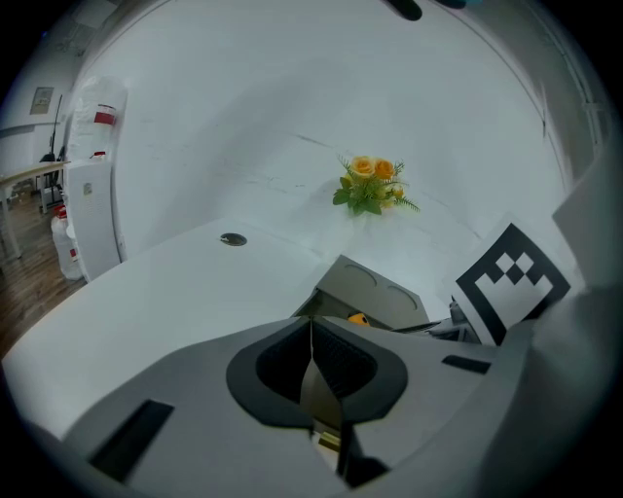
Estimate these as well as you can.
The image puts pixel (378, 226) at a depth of 16.4 inches.
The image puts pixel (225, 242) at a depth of 12.7 inches.
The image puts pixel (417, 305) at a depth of 10.6 inches.
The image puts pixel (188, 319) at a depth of 5.7 inches.
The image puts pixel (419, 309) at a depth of 10.1 inches.
